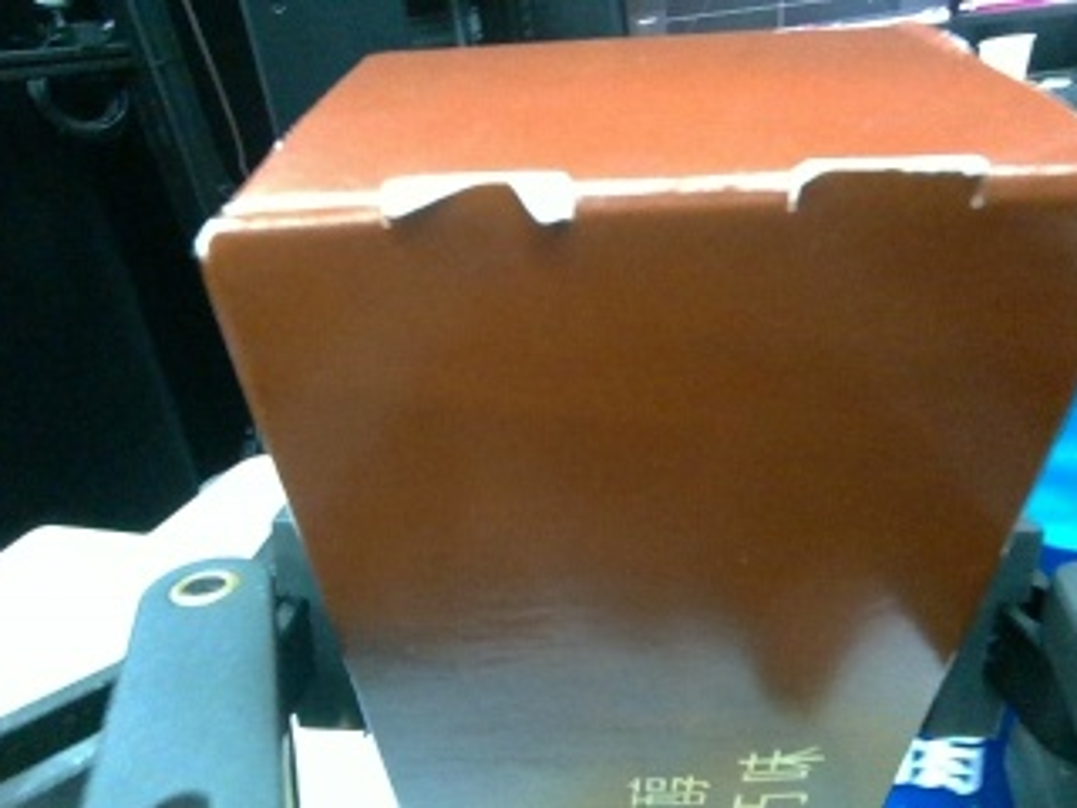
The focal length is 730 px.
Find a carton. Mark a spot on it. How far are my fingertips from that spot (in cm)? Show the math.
Where the fingertips would meet: pixel (614, 446), depth: about 11.2 cm
Carton: pixel (688, 368), depth: about 5.2 cm
Forward = object depth - fingertip depth = 5.2 - 11.2 = -6.0 cm
Right of the fingertips: about 0.0 cm
Down from the fingertips: about -0.9 cm
Distance = sqrt(forward^2 + right^2 + down^2) = sqrt((-6.0)^2 + 0.0^2 + (-0.9)^2) = 6.1 cm
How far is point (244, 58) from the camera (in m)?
1.399
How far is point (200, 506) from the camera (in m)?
0.650
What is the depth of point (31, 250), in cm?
126.5
